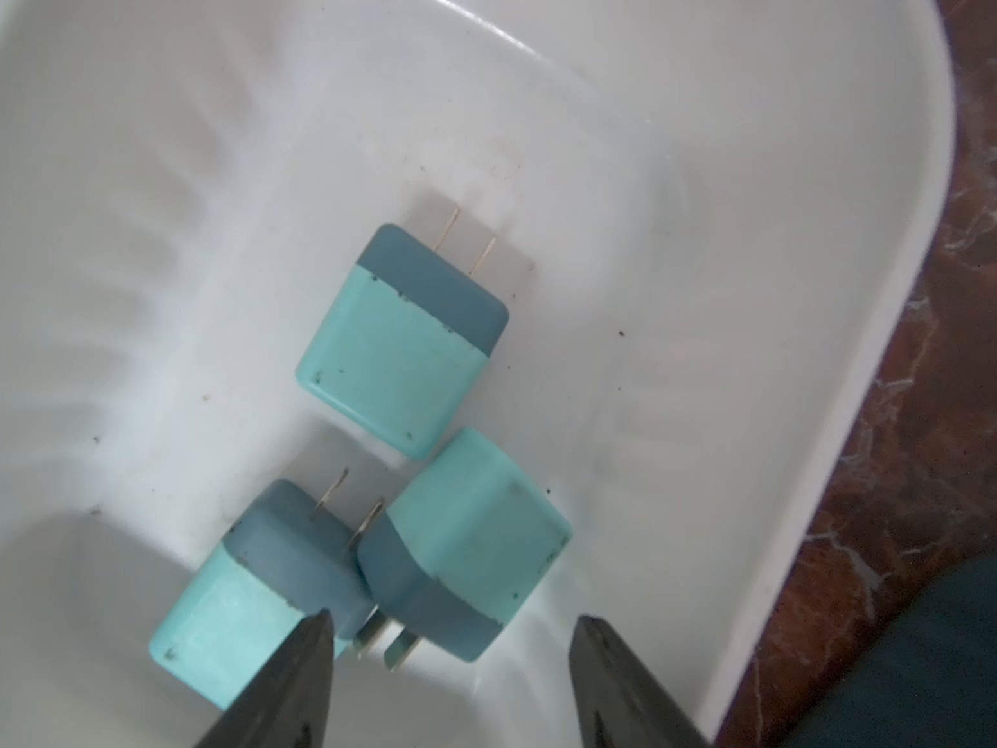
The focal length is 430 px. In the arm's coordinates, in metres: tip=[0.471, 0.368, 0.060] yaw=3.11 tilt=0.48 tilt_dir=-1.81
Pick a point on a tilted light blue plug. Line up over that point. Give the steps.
Tilted light blue plug: at (471, 533)
Going straight down, the gripper lands at: (444, 595)
Gap right in the picture: about 0.008 m
Gap up in the picture: about 0.015 m
Picture right, in the arm's axes = (cos(yaw), sin(yaw)) = (cos(3.11), sin(3.11)) = (-1.000, 0.032)
Picture up, in the arm's axes = (-sin(yaw), cos(yaw)) = (-0.032, -1.000)
Move = gap right * picture right + gap up * picture up = 0.008 * (-1.000, 0.032) + 0.015 * (-0.032, -1.000) = (-0.008, -0.015) m
Goal = tip + move = (0.471, 0.368) + (-0.008, -0.015) = (0.463, 0.353) m
Distance to move = sqrt((-0.008)^2 + (-0.015)^2) = 0.017 m
Lined up before the move (within 0.02 m)? 0.017 < 0.02, so yes
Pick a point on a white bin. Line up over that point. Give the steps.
White bin: at (814, 221)
Going straight down, the gripper lands at: (444, 595)
Gap right in the picture: about 0.085 m
Gap up in the picture: about 0.088 m
Picture right, in the arm's axes = (cos(yaw), sin(yaw)) = (cos(3.11), sin(3.11)) = (-1.000, 0.032)
Picture up, in the arm's axes = (-sin(yaw), cos(yaw)) = (-0.032, -1.000)
Move = gap right * picture right + gap up * picture up = 0.085 * (-1.000, 0.032) + 0.088 * (-0.032, -1.000) = (-0.088, -0.085) m
Goal = tip + move = (0.471, 0.368) + (-0.088, -0.085) = (0.383, 0.283) m
Distance to move = sqrt((-0.088)^2 + (-0.085)^2) = 0.122 m
Lined up before the move (within 0.02 m)? 0.122 >= 0.02, so no
